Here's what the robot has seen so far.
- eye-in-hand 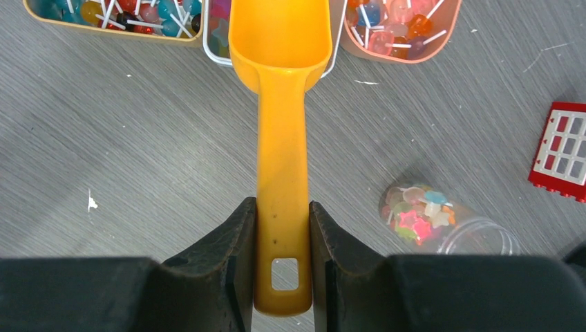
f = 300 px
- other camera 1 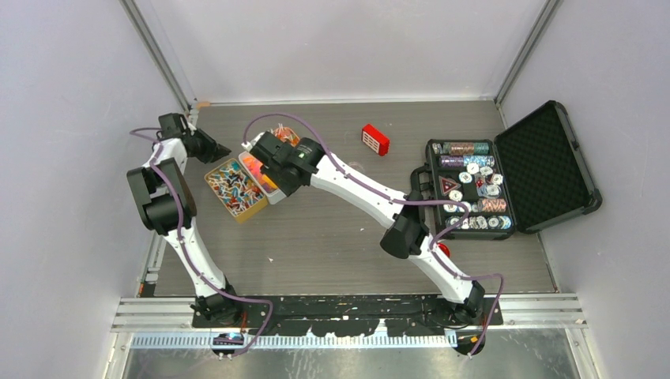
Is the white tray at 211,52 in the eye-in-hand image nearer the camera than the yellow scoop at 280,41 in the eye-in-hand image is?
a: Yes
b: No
b
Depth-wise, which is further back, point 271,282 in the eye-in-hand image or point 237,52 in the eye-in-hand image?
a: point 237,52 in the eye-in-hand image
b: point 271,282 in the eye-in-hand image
a
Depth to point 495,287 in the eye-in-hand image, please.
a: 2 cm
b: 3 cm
b
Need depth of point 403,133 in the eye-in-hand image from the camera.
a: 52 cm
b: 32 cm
b
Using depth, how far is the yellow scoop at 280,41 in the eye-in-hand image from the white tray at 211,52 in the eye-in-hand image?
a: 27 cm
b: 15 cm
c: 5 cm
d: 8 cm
d
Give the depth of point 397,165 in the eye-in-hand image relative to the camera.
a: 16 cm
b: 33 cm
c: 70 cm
b
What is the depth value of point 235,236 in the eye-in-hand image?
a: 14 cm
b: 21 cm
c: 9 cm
c
